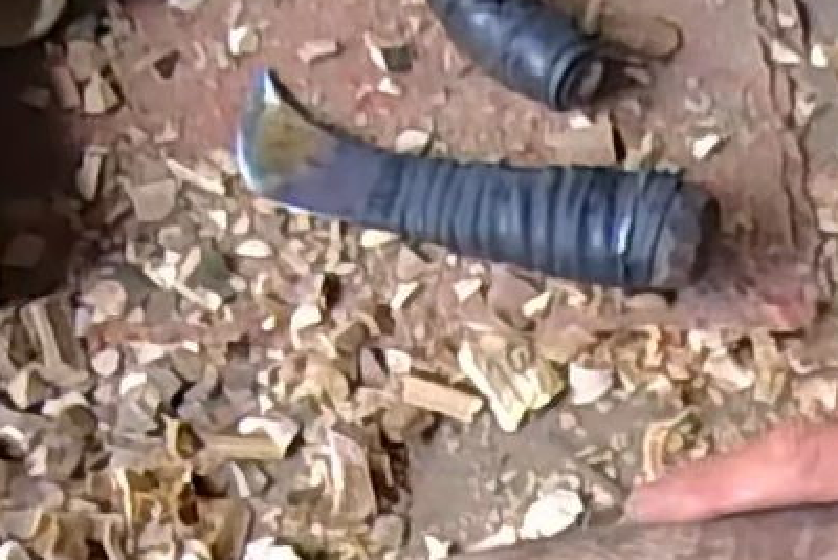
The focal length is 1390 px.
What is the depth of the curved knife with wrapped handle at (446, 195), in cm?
55.8
